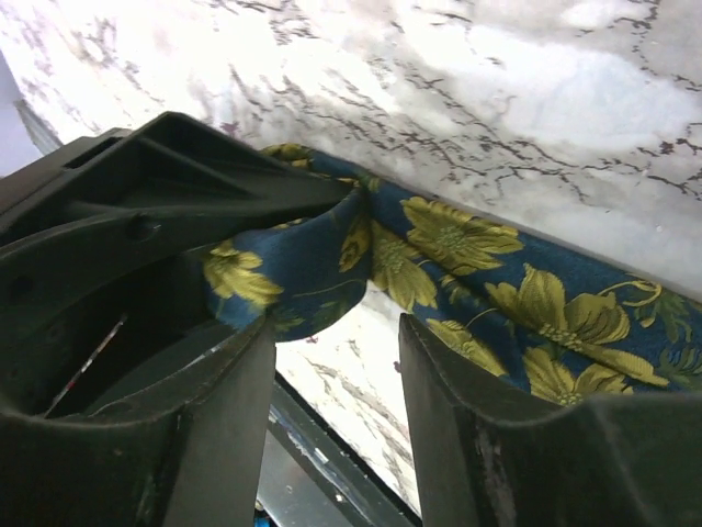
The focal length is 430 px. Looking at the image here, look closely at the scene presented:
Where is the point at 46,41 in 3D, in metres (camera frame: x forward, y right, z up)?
(0.385, -0.278, 0.203)

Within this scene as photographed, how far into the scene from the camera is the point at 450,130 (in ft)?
0.43

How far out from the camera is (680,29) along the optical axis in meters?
0.08

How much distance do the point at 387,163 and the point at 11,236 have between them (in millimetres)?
114

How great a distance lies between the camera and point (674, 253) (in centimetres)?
10.4

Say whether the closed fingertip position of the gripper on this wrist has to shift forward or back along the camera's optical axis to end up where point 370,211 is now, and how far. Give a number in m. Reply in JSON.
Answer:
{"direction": "forward", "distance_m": 0.019}

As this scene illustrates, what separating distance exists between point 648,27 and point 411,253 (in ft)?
0.31

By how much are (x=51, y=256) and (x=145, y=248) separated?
0.03 meters

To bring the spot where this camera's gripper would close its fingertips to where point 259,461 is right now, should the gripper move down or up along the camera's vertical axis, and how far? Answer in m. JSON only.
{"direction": "down", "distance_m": 0.034}

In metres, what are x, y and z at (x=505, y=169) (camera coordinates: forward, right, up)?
(0.126, 0.044, 0.028)

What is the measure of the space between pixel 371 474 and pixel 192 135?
28.1 centimetres

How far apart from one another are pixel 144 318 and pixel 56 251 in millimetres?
60

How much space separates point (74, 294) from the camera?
0.12 metres

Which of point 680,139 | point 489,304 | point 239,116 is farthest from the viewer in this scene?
point 239,116

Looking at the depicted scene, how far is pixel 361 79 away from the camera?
0.485 ft

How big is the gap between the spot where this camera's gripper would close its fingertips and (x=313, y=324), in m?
0.01

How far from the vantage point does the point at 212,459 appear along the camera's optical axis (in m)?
0.08

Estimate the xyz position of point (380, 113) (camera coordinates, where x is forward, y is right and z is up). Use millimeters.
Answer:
(149, 9, 53)

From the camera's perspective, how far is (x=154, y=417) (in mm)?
65

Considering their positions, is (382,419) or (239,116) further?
(382,419)

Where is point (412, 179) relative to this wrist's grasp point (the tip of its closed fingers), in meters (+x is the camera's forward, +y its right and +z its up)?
(0.004, 0.027, 0.050)

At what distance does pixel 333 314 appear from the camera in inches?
6.55

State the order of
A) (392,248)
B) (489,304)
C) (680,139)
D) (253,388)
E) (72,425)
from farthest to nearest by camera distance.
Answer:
(392,248) → (489,304) → (253,388) → (680,139) → (72,425)

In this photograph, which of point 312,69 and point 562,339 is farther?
point 312,69

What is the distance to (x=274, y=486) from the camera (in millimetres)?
630

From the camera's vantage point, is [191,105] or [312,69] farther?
[191,105]

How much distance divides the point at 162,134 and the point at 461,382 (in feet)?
0.46
